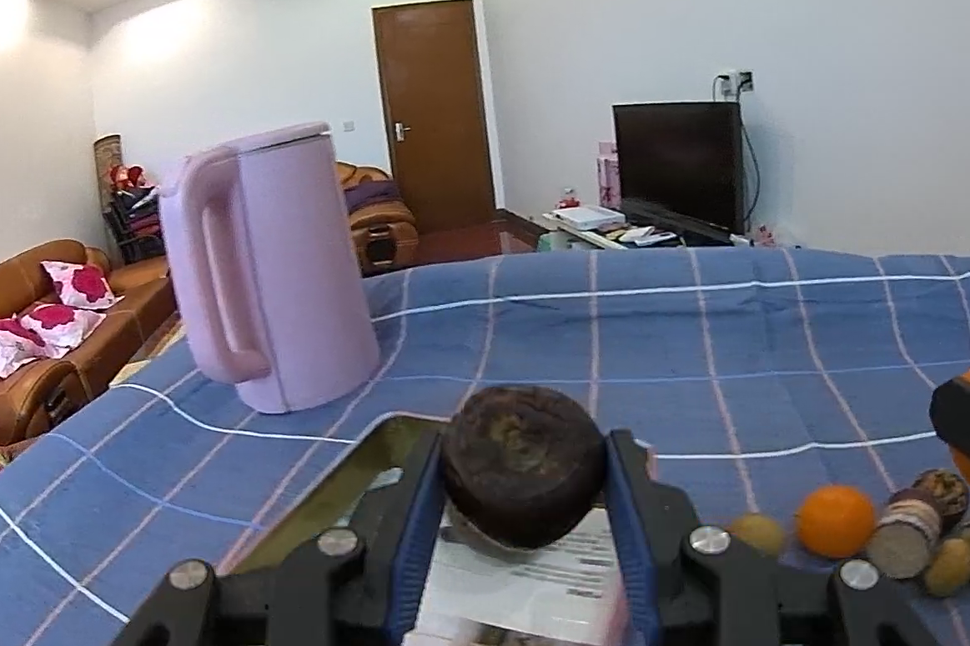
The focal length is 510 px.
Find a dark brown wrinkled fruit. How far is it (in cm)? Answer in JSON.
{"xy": [521, 451], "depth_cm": 10.4}
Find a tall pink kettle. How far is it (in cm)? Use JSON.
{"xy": [267, 282], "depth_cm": 33.2}
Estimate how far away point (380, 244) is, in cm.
313.4
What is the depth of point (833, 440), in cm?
26.4
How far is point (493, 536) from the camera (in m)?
0.103
